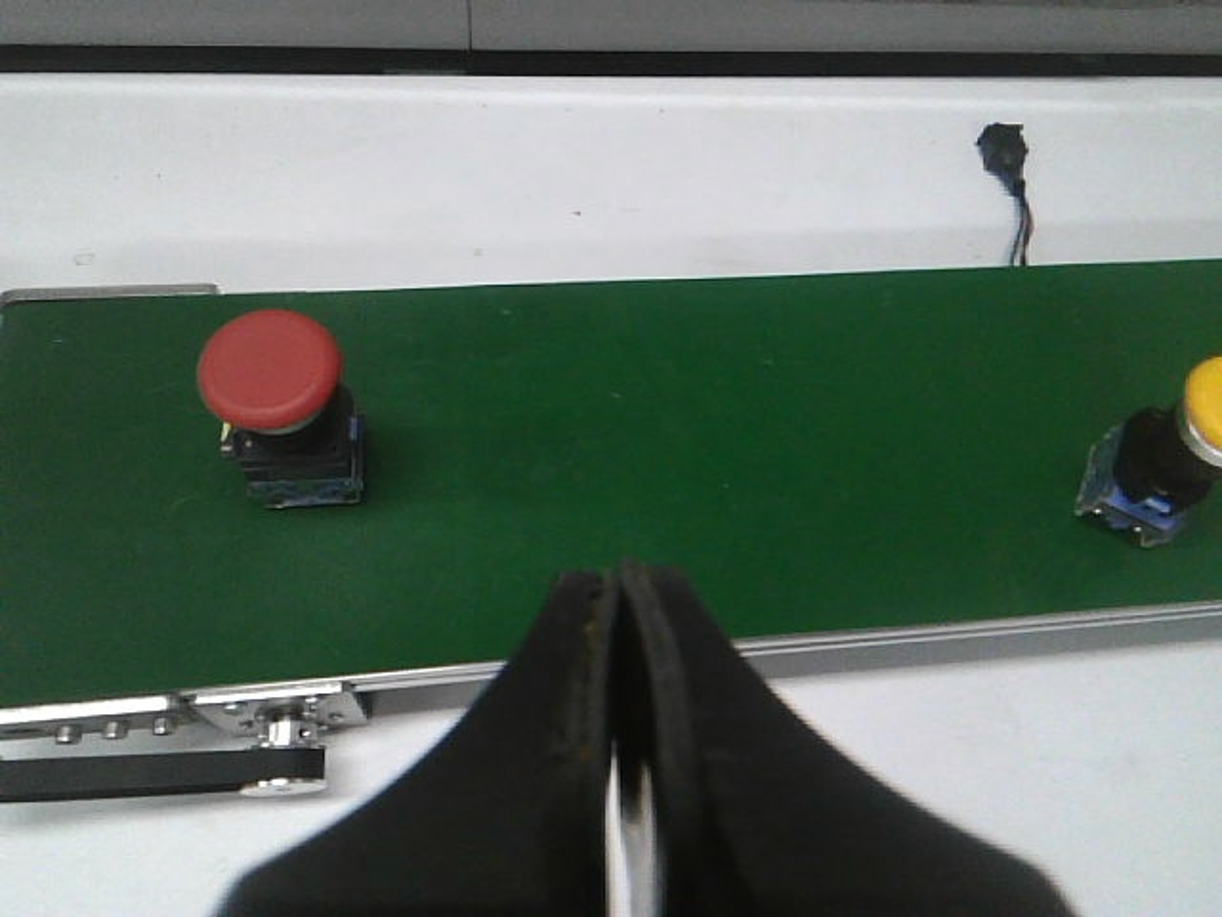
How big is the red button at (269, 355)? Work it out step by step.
Real size ≈ 3.5 cm
Edges: (269, 310), (269, 430)
Apparent size = 430 - 310 = 120 px
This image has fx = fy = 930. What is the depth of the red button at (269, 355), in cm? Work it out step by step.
Distance = focal length * real size / apparent size = 930 * 3.5 / 120 = 27.1 cm
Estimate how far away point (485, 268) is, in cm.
45.3
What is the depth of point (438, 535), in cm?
32.1
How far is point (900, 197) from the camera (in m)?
0.499
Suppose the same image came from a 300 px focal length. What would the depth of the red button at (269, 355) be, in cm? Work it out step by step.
Distance = focal length * real size / apparent size = 300 * 3.5 / 120 = 8.8 cm
